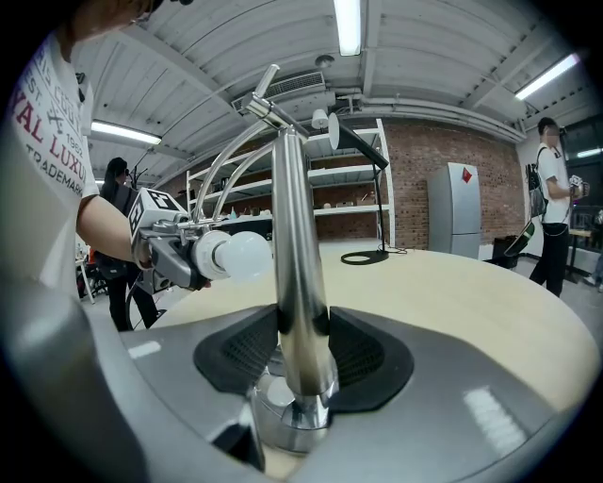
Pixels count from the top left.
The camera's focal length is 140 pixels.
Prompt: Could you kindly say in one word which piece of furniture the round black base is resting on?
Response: Table

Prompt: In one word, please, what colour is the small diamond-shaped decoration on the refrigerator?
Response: Red

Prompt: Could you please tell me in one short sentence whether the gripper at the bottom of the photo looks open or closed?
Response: It looks partly open, with its dark pads on either side of a shiny metal post.

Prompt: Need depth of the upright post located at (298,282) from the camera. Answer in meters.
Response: 0.09 m.

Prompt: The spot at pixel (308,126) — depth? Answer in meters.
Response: 1.89 m.

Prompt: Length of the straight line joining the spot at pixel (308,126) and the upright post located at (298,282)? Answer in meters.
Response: 2.54 m.

